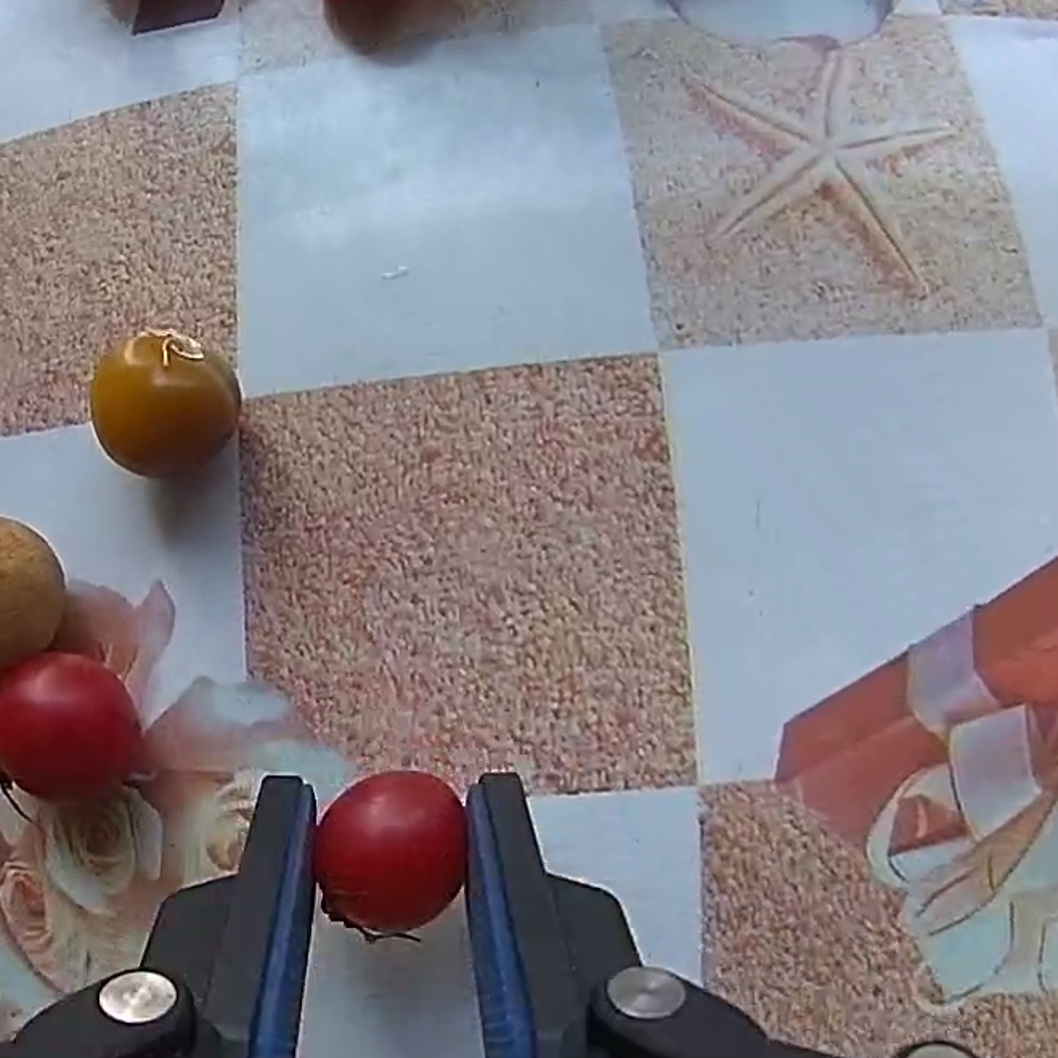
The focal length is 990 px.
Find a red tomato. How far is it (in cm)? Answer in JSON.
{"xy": [389, 850], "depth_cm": 11.0}
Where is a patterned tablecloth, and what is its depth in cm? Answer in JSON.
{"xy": [859, 493], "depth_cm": 13.2}
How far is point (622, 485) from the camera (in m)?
0.14
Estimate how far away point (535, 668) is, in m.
0.14
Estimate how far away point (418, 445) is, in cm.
14.7
